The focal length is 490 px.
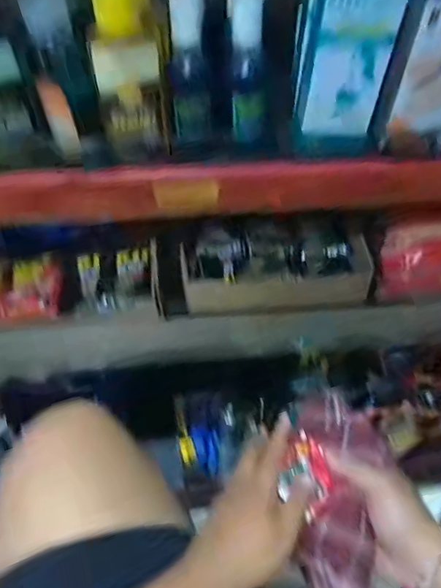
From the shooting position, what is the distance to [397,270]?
56.0 centimetres

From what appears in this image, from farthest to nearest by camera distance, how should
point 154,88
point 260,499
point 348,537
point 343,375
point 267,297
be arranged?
1. point 343,375
2. point 267,297
3. point 260,499
4. point 348,537
5. point 154,88

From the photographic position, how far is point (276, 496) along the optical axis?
477 mm

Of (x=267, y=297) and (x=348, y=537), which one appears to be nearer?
(x=348, y=537)

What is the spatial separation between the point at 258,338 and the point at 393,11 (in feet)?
1.27

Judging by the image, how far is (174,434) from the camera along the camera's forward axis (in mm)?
863

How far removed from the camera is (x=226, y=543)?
1.486ft

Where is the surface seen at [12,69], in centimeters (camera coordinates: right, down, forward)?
(-13.1, -14.1, 30.6)

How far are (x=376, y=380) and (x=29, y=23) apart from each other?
66.3cm

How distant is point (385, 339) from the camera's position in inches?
28.01

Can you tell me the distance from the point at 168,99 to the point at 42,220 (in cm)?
19.1

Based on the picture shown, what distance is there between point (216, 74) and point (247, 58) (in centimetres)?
2.3

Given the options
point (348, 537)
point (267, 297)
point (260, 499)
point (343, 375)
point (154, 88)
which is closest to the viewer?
point (154, 88)

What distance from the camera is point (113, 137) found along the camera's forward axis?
0.35 metres

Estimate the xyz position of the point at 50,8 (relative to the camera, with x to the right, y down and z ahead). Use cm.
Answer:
(-10.4, -17.5, 29.7)

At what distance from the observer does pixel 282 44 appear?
353 mm

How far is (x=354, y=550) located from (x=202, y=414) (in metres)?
0.47

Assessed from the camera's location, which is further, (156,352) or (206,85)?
(156,352)

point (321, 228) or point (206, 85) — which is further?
point (321, 228)

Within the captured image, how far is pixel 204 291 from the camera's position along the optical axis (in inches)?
22.39

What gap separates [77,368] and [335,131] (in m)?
0.40

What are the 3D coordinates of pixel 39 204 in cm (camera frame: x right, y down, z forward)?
(-16.8, -8.3, 45.7)

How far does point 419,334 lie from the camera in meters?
0.69
